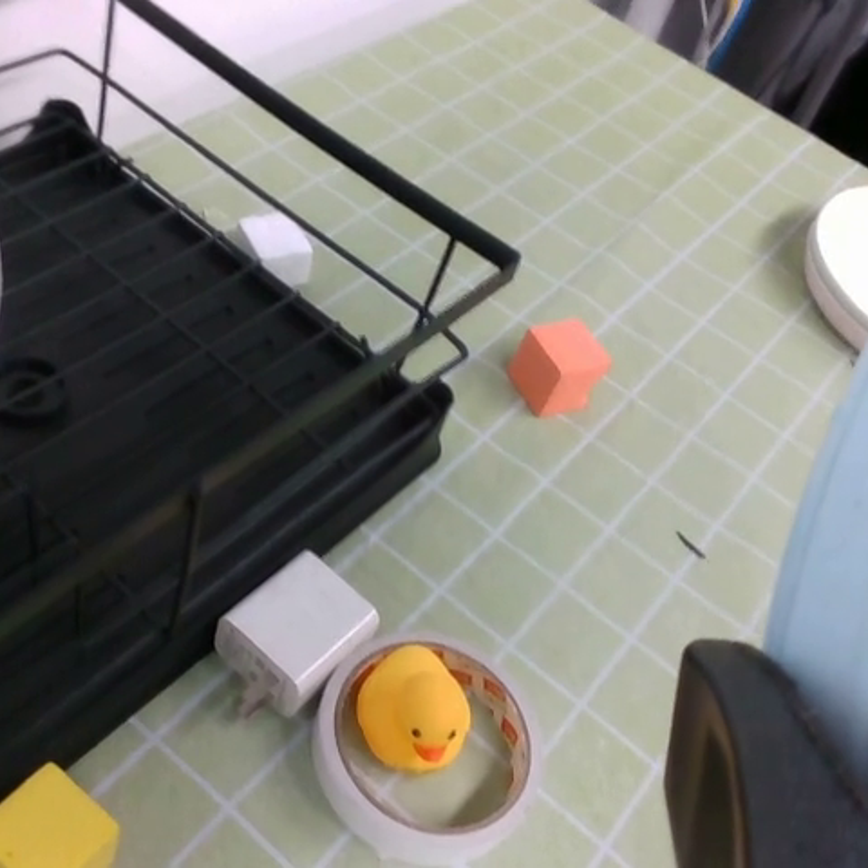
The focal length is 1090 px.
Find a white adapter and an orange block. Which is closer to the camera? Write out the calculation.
White adapter: pixel (295, 630), depth ≈ 45.4 cm
Orange block: pixel (557, 367), depth ≈ 59.8 cm
Depths: 45.4 < 59.8
Closer: white adapter
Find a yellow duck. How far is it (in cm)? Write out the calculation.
Pixel: (409, 707)
Edges: (372, 663), (449, 761)
Apparent size = √((449 − 372)² + (761 − 663)²) = 125 px
Physical size ≈ 5.0 cm
Distance from the camera = focal length × physical size ÷ apparent size = 1090 × 5.0 ÷ 125 = 43.6 cm
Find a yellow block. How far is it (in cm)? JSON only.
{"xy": [44, 825], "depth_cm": 37.9}
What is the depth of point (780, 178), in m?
0.86
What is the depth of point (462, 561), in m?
0.53
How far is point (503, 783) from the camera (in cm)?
45.3
